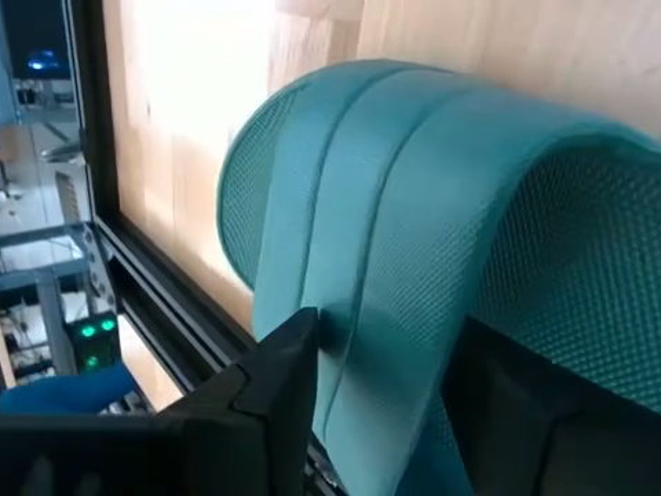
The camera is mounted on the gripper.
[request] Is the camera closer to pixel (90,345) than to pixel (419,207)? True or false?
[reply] False
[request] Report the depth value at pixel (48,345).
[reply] Roughly 10 ft from the viewpoint.
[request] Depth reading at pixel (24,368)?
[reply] It's 10 ft away.
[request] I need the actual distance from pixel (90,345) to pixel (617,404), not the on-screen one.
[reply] Close to 11 ft.
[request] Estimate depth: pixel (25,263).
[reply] 11 ft from the camera.
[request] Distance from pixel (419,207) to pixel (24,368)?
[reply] I get 12 ft.
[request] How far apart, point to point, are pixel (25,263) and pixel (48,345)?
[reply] Estimated: 2 ft.
